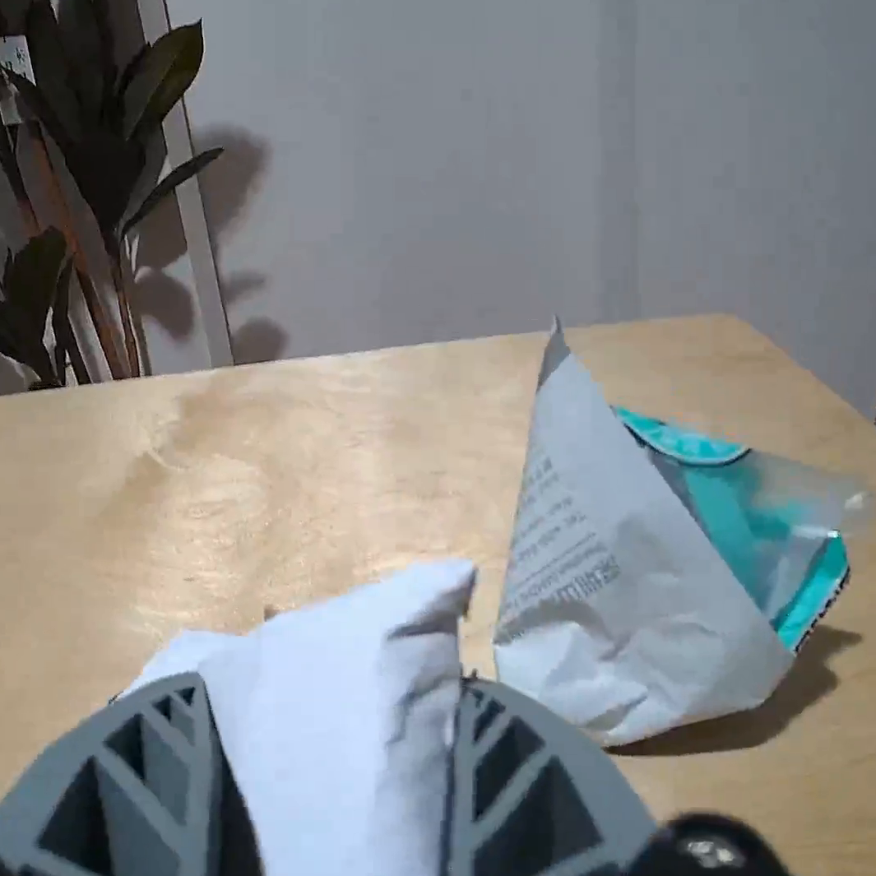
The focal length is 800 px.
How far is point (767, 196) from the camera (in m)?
1.33
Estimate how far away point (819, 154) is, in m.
1.30
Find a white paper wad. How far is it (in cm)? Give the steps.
Position in the image: (628, 626)
Endpoints: (495, 632), (678, 500)
Apparent size = √((678 - 495)² + (632 - 500)²) = 226 px
Physical size ≈ 5.7 cm
Depth = focal length · physical size / apparent size = 800 · 5.7 / 226 = 20.2 cm
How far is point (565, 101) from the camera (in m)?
1.45
